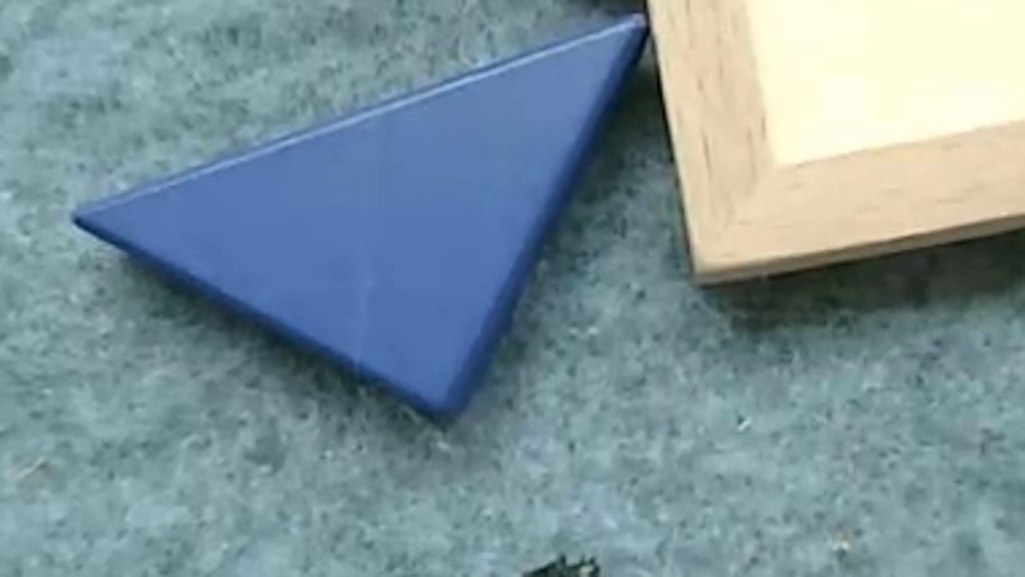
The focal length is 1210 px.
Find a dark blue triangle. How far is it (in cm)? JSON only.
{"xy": [382, 221], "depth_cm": 12.8}
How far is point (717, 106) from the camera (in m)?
0.126
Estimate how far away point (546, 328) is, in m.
0.136
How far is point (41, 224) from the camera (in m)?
0.142
